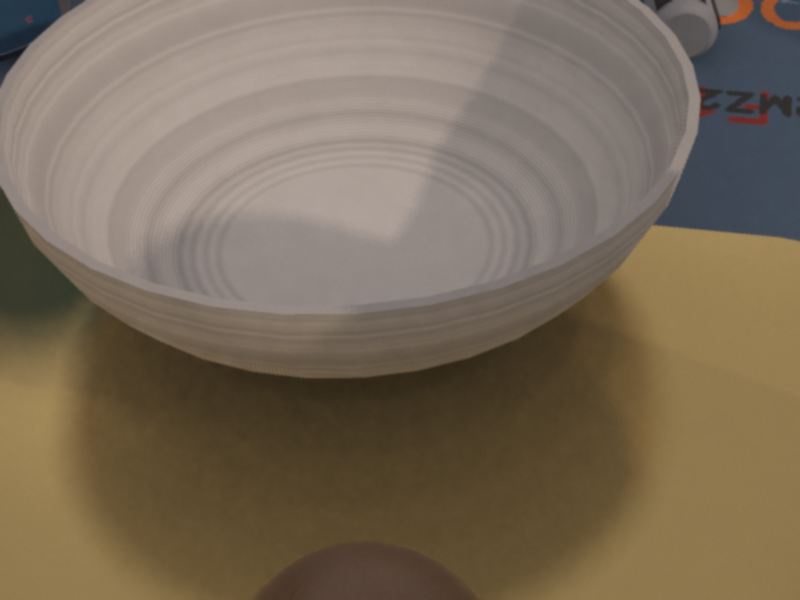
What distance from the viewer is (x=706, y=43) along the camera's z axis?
0.506 metres

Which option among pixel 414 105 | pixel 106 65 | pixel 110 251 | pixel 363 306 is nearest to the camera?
pixel 363 306

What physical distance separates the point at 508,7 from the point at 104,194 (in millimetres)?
140

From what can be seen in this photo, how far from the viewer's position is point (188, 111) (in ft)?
1.517

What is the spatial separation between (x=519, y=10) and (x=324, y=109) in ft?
0.230

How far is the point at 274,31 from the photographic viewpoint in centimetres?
47.6

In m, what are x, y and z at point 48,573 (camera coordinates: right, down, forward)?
(-0.083, 0.065, 0.348)

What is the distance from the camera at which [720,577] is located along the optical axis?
1.116ft

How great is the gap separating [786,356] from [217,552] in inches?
6.37

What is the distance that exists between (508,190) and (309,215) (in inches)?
2.42

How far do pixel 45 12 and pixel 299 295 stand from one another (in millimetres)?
181

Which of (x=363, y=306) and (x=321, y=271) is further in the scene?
(x=321, y=271)

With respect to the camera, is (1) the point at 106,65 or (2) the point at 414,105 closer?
(1) the point at 106,65

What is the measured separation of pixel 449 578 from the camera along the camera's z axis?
28.0cm

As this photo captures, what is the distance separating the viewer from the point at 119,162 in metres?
0.441

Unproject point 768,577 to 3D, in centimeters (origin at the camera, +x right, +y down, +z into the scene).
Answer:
(8.5, 6.4, 34.0)

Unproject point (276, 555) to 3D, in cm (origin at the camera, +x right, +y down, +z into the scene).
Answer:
(-2.9, 6.1, 35.0)

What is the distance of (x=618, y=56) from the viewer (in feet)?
1.431

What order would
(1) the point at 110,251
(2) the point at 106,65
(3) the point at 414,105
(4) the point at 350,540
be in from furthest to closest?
(3) the point at 414,105
(2) the point at 106,65
(1) the point at 110,251
(4) the point at 350,540

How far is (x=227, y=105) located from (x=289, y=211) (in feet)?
0.152

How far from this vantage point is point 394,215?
445 mm

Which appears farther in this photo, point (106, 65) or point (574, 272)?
point (106, 65)

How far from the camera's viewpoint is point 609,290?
1.379ft
